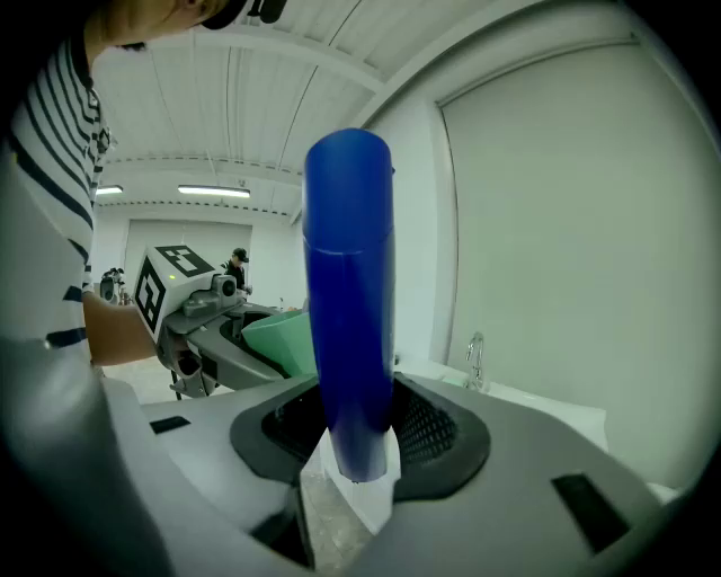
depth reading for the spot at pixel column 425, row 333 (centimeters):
79.9
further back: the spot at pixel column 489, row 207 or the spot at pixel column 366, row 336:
spot at pixel column 489, row 207
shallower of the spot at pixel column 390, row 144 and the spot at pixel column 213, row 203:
spot at pixel column 390, row 144
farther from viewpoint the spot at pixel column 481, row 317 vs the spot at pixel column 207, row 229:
spot at pixel column 207, row 229
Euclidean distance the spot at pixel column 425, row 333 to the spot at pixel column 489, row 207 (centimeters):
70.5
